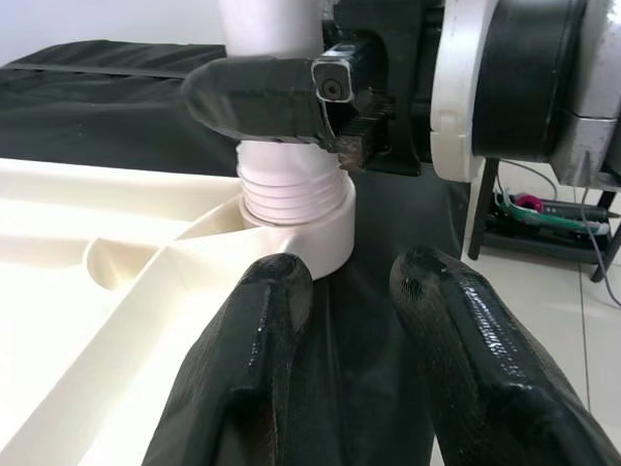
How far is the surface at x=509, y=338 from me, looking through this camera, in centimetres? 6.1 centimetres, roughly.
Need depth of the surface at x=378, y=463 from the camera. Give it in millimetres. That's 129 millimetres.
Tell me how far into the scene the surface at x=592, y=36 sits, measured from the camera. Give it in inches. About 3.5 inches from the camera.
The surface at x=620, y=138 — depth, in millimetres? I'd say 92 millimetres.
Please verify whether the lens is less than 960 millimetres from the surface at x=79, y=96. Yes
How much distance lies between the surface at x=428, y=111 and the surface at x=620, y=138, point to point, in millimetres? Straight line: 43 millimetres.
